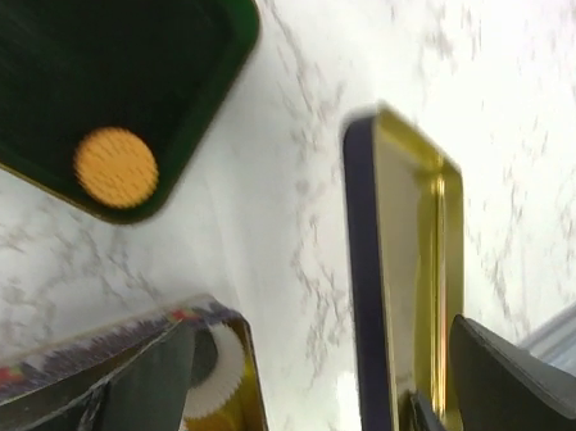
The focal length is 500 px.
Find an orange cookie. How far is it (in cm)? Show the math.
Pixel: (116, 166)
Opposite edges: (90, 194), (143, 142)
Apparent size = √((143 − 90)² + (194 − 142)²) = 74 px
Actual size ≈ 4.7 cm
Depth = focal length × actual size ÷ apparent size = 500 × 4.7 ÷ 74 = 31.8 cm
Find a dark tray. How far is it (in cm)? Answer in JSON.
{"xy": [32, 53], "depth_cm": 28.9}
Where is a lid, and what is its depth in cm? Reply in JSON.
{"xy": [403, 187], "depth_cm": 26.6}
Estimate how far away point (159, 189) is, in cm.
33.5
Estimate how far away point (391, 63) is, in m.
0.45
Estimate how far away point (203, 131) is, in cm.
33.8
